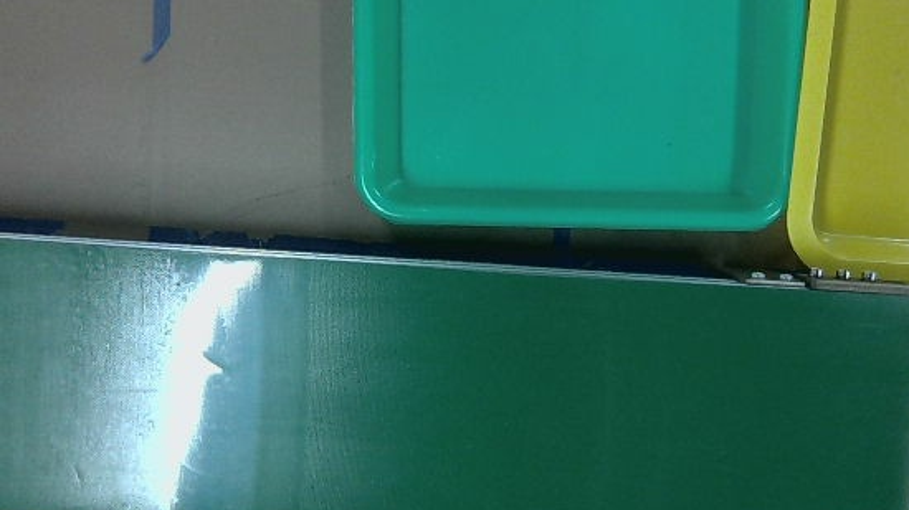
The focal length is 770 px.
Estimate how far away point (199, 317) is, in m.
0.405
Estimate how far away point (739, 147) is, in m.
0.460
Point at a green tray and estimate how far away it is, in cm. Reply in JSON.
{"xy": [582, 33], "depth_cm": 45.2}
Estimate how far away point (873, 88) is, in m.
0.456
